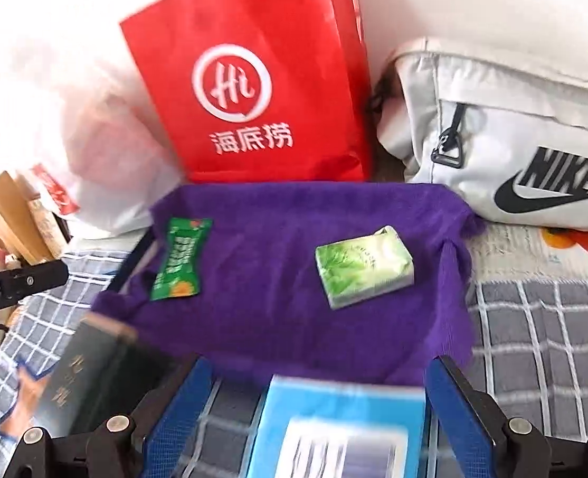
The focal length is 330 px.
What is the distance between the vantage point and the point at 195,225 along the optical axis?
1.272 feet

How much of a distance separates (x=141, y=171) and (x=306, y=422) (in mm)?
361

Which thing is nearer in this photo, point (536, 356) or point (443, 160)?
point (536, 356)

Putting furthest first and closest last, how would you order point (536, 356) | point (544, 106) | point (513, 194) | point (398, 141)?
point (398, 141)
point (513, 194)
point (544, 106)
point (536, 356)

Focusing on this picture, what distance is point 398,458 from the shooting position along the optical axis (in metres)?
0.125

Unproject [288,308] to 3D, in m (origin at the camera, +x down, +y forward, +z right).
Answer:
(0.059, 0.272, -0.005)

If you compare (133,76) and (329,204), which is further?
(133,76)

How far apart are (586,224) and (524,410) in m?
0.217

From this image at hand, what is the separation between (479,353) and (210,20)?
365 mm

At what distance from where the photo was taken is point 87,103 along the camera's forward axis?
12.25 inches

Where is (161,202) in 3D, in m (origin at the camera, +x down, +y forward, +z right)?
(-0.049, 0.388, -0.168)

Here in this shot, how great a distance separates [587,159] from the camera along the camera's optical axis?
7.99 inches

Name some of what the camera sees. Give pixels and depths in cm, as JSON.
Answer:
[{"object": "towel", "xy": [292, 303], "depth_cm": 27.4}, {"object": "white sling bag", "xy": [540, 150], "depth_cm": 22.2}]

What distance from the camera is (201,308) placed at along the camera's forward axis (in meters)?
0.295

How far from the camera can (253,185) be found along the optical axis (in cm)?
36.8

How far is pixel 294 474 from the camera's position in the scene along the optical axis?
131 mm

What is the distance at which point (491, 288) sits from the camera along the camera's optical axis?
23.8 centimetres

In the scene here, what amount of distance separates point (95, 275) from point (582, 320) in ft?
1.826
